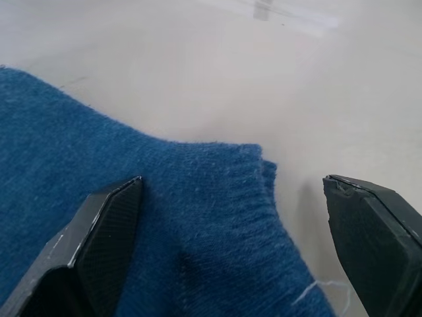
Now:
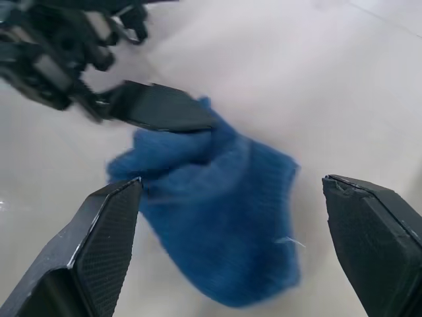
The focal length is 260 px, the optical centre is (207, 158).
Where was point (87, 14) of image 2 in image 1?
out of view
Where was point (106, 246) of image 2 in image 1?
on the gripper
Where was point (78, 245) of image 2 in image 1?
on the gripper
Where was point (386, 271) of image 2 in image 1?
on the gripper
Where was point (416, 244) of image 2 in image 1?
on the gripper
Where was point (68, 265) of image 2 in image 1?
on the gripper
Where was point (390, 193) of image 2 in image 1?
on the gripper
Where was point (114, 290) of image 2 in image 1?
on the gripper
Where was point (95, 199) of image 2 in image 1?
on the gripper
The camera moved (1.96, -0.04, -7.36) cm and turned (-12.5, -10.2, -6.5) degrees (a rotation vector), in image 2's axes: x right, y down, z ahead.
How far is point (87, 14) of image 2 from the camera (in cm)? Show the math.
Match in image 1: out of view, so can't triangulate
Depth ≈ 13.3 cm
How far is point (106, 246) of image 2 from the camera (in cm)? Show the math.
Match in image 1: it moves with the camera, so can't triangulate
Depth ≈ 6.9 cm
